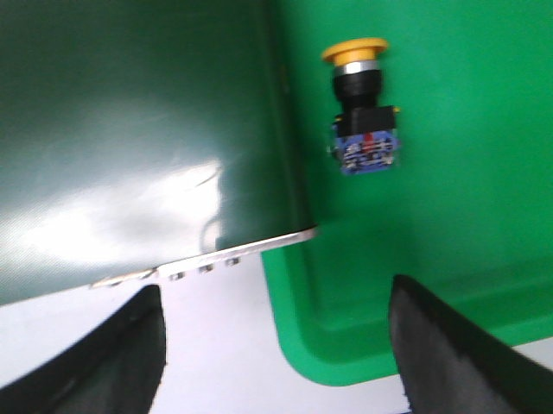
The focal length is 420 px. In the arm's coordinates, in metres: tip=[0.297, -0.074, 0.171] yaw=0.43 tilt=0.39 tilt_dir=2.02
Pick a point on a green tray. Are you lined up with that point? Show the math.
Green tray: at (458, 219)
Where the gripper would land: (284, 259)
Offset right in the image ≈ 0.112 m
Offset up in the image ≈ 0.019 m
Image right, in the arm's axes = (cos(yaw), sin(yaw)) = (cos(0.43), sin(0.43)) = (0.909, 0.417)
Image up, in the arm's axes = (-sin(yaw), cos(yaw)) = (-0.417, 0.909)
Move = offset right × image right + offset up × image up = 0.112 × (0.909, 0.417) + 0.019 × (-0.417, 0.909) = (0.094, 0.064) m
Target = tip + move = (0.297, -0.074) + (0.094, 0.064) = (0.391, -0.010) m
Length of the move = √(0.094² + 0.064²) = 0.114 m
Lined up (within 0.02 m)? 0.114 ≥ 0.02, so no
